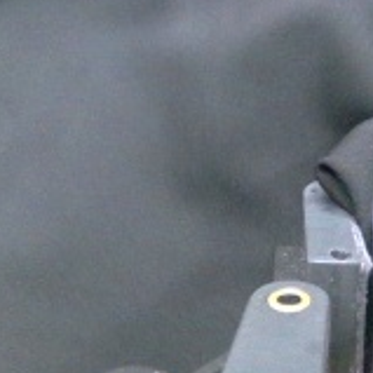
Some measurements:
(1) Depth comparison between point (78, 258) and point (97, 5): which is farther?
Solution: Point (97, 5).
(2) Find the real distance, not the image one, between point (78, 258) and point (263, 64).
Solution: 4.0 in.
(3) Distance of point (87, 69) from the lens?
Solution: 8.9 in.
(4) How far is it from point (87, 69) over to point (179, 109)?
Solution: 1.8 in.
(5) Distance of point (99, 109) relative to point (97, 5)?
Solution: 2.0 in.
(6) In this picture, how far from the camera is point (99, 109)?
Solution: 8.6 in.
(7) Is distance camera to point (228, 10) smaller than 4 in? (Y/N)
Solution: N.
